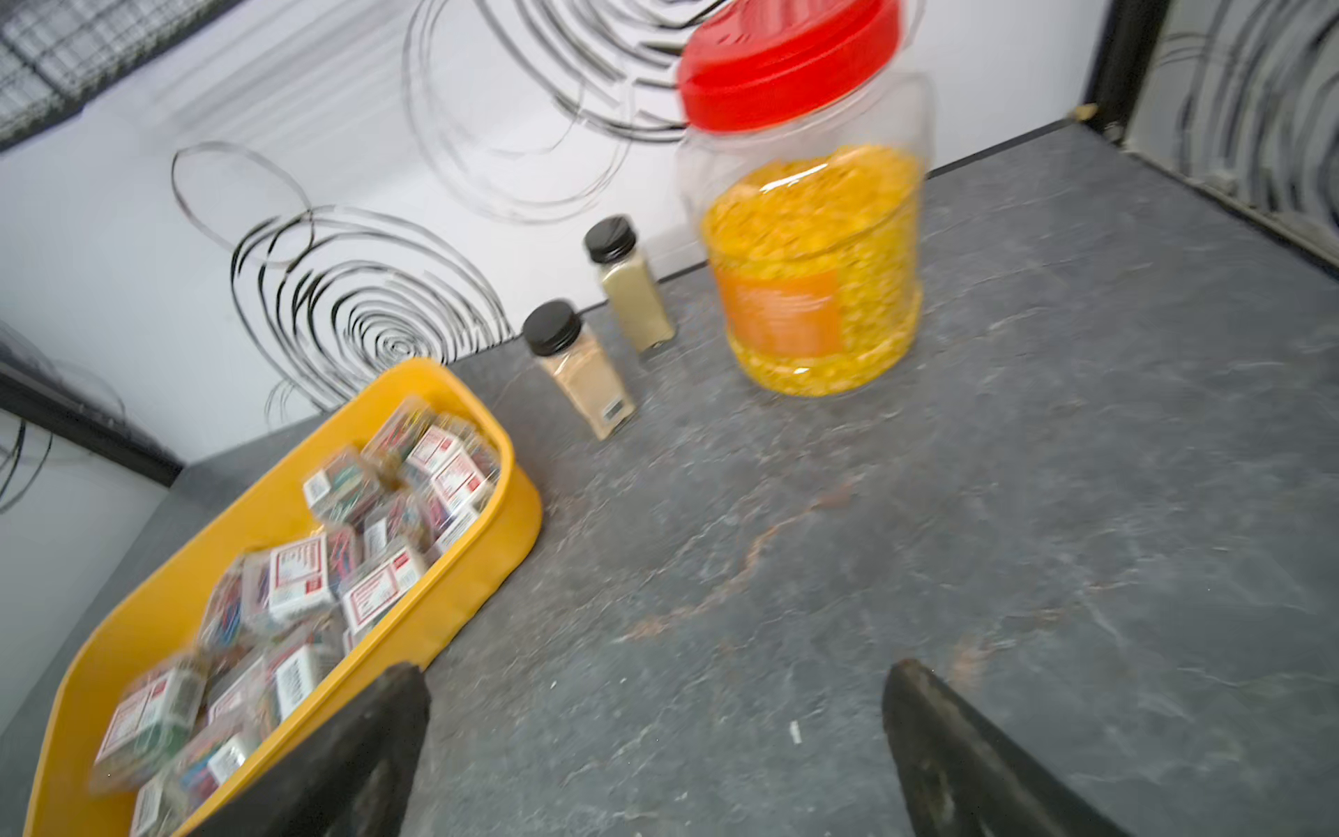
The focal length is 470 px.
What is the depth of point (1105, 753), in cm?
18.8
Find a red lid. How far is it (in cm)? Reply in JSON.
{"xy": [778, 56], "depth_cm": 19.8}
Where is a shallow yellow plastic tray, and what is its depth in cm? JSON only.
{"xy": [150, 626], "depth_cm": 39.4}
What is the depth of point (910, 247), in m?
0.273
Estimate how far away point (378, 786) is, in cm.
8.1
